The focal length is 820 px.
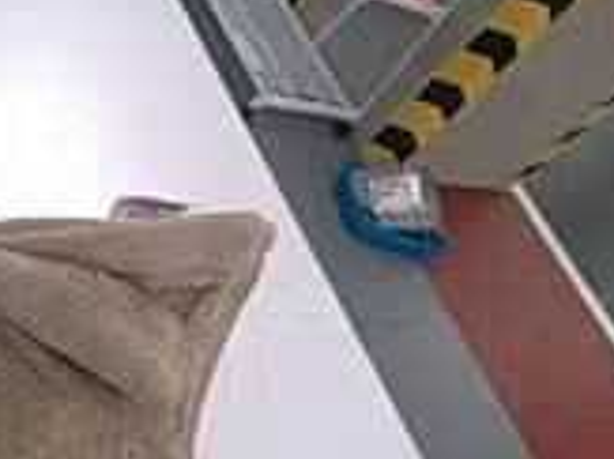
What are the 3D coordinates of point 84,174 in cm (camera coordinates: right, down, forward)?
(-11.6, -2.8, 41.9)

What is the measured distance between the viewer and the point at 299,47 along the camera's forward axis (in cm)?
248.4

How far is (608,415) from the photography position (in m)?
2.458

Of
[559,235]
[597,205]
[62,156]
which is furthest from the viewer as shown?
[597,205]

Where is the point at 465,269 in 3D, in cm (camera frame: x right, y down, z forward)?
(45.8, 11.7, 244.4)

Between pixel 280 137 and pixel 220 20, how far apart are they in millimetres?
374

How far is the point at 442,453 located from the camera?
1.826m

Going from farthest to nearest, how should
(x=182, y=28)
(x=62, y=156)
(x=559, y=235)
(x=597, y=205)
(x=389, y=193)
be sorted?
(x=597, y=205)
(x=559, y=235)
(x=389, y=193)
(x=182, y=28)
(x=62, y=156)

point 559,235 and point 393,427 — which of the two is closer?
point 393,427

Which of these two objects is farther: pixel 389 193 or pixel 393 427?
pixel 389 193

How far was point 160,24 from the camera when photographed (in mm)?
560

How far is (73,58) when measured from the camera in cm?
47.4

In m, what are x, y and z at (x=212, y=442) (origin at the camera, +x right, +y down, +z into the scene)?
(-0.043, 0.097, 0.368)

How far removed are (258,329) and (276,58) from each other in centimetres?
197.9

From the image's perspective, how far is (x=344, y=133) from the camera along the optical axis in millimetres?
2477

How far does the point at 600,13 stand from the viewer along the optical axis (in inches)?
88.16

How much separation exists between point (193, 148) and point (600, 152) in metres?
3.952

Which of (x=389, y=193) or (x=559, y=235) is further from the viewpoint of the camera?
(x=559, y=235)

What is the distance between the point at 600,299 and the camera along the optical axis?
9.748 ft

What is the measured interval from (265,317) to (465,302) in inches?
76.52

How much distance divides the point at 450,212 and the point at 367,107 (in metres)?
0.459

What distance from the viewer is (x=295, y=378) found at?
16.93 inches

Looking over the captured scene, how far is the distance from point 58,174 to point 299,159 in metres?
1.821
